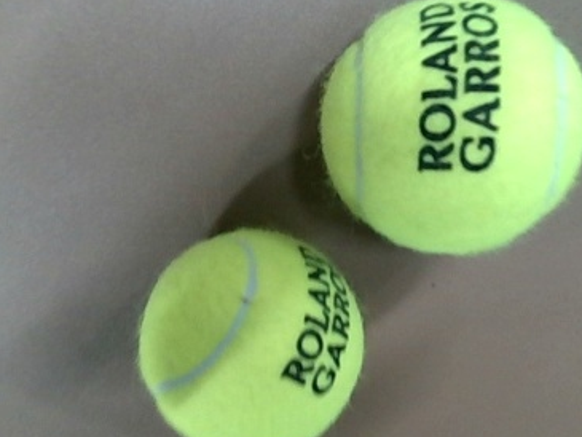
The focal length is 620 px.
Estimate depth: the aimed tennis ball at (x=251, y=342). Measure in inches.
about 6.4 in
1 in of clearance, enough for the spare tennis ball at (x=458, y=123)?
no
